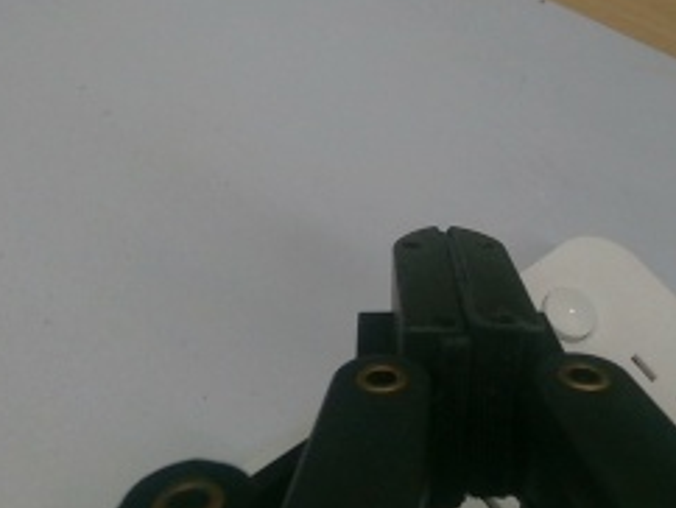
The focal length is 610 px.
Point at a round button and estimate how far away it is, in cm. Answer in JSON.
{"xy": [568, 308], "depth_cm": 15.8}
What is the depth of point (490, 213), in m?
0.206
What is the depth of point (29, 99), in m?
0.200
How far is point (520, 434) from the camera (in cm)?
7.7
